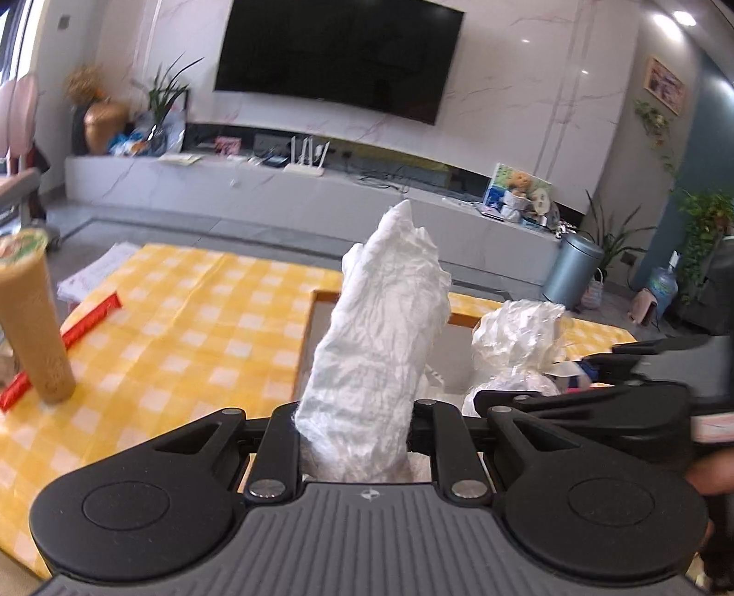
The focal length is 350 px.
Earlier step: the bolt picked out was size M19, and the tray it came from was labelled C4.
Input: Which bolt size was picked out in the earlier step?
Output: The bolt picked out was size M19.
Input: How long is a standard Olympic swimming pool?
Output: A standard Olympic swimming pool is 50 metres long.
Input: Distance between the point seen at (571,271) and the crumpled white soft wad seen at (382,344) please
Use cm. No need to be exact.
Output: That's roughly 185 cm.
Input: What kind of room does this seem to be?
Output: A living room.
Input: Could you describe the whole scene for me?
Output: A gripper is holding a crumpled white wad over a table with a yellow and white checked cover, where a tall cup of brown drink and a red strip also sit. Behind it, a long low ledge under a wall-mounted television holds plants, a white router and various small items. More greenery and a grey-blue cylindrical bin stand towards the right.
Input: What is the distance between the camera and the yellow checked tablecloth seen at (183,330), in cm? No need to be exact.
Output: Estimated at 39 cm.
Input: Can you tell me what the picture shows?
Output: A black gripper holds a crumpled white piece of soft material above a table, with a television on the wall behind.
